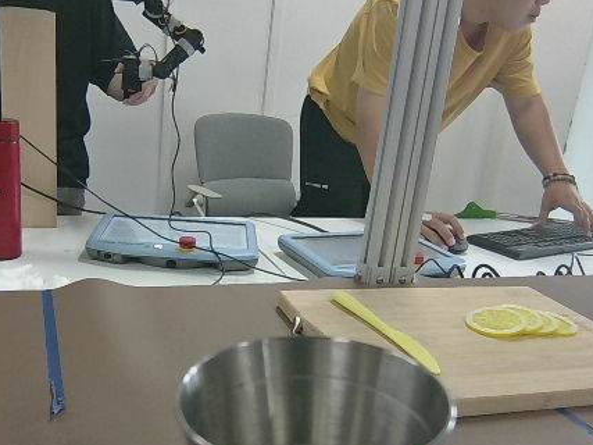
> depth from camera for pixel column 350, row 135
That's 1.854 metres.
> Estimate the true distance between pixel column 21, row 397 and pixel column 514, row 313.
~0.482 metres
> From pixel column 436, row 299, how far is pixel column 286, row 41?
They're about 2.128 metres apart.
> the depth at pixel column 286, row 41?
Depth: 2.675 metres.
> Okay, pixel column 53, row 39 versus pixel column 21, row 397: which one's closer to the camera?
Should be pixel column 21, row 397.
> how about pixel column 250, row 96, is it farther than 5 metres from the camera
no
